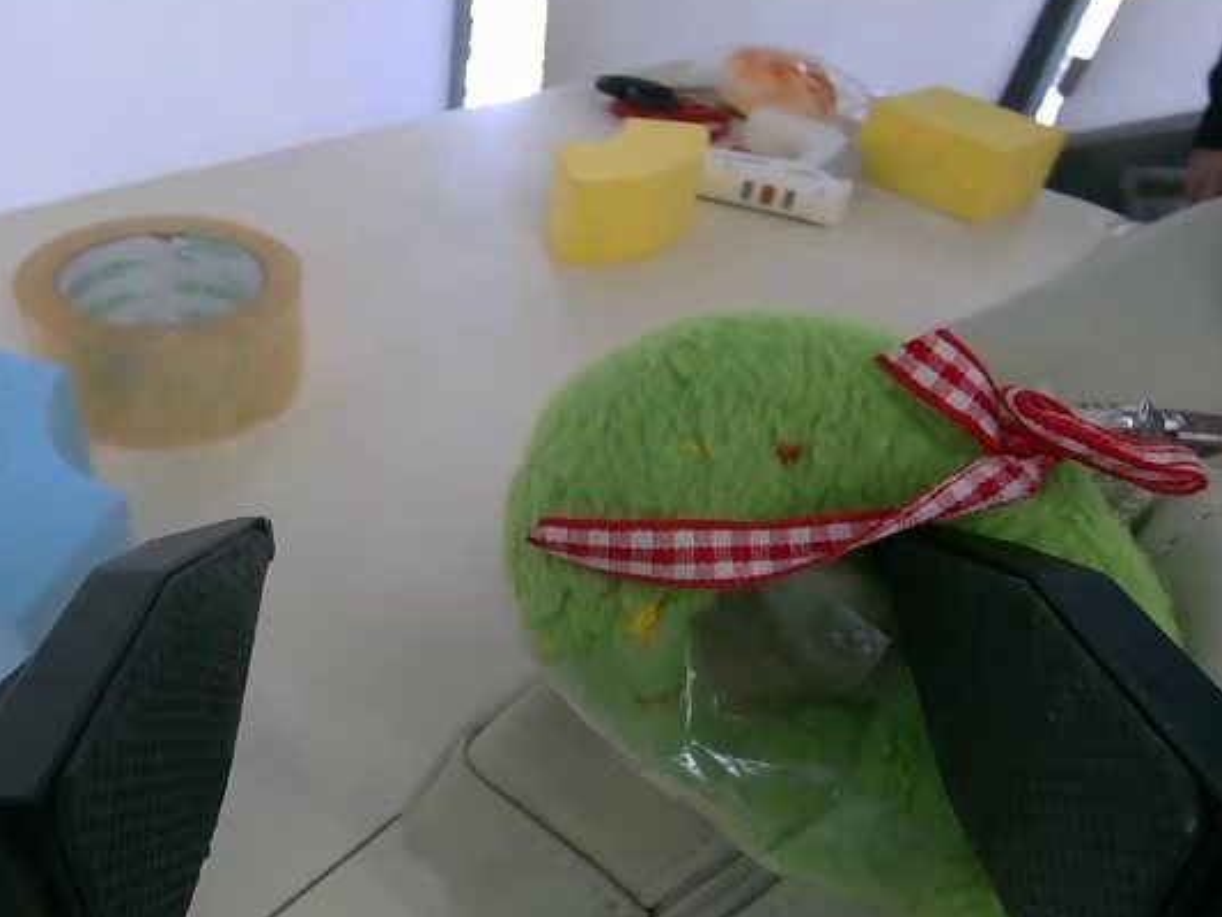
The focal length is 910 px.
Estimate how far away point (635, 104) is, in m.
0.646
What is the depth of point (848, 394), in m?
0.099
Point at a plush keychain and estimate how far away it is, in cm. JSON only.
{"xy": [726, 460], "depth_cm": 9.9}
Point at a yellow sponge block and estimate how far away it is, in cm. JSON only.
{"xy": [623, 194], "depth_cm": 45.8}
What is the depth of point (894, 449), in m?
0.095
